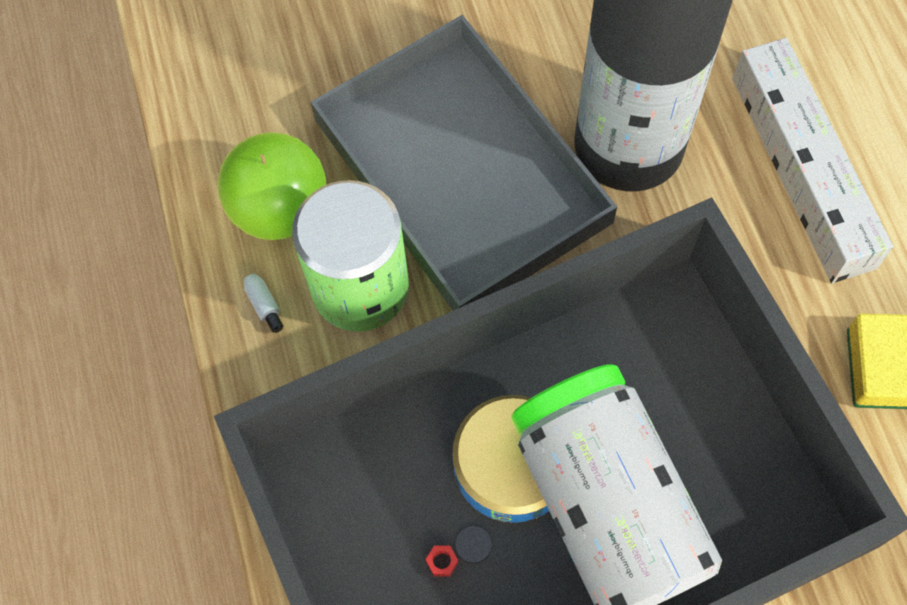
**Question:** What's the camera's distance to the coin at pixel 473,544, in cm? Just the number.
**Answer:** 86.4

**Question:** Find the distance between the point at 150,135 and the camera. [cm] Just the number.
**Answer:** 99.7

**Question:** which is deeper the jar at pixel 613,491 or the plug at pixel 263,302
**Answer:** plug

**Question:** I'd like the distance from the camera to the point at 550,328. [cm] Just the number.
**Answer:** 92.5

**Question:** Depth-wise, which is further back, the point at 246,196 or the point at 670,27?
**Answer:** point at 246,196

